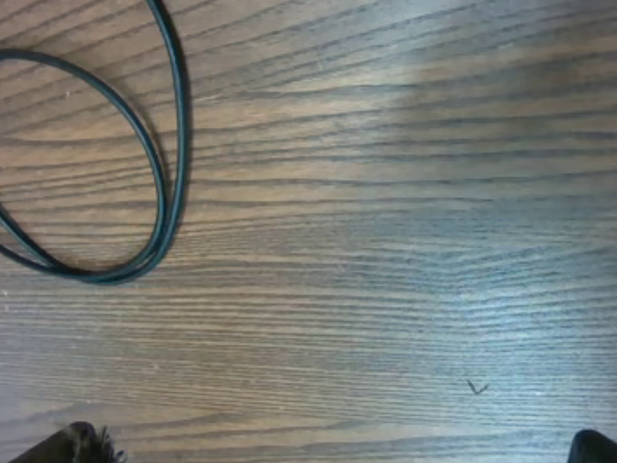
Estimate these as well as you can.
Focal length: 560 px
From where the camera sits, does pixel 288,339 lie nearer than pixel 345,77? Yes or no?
no
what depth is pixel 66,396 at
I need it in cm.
35.3 centimeters
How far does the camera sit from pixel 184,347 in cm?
29.6 centimeters
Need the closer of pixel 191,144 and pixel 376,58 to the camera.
pixel 376,58
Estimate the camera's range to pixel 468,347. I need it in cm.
23.3 centimeters
